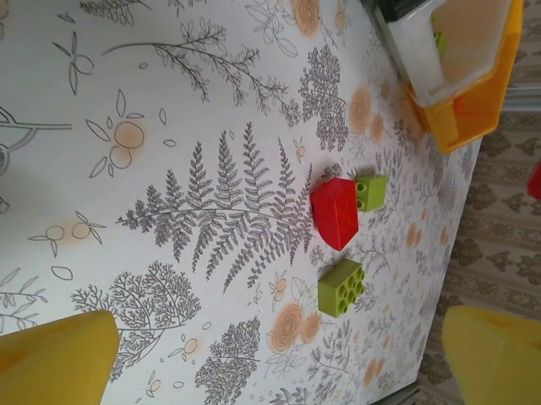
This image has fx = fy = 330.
Is the separation between the larger lime brick at <341, 287> and the camera under 50cm?
yes

Which of the loose red brick at <336, 211> and the flower-patterned table at <169, 101> is the camera farther from?
the loose red brick

Which one is less deep in the scene, pixel <106, 134> or pixel <466, 339>?
pixel <466, 339>

What distance separates the small lime brick at <370, 191> from the camera?
about 30.2cm

Is pixel <405, 310> set back farther from the camera than pixel <297, 200>?
yes

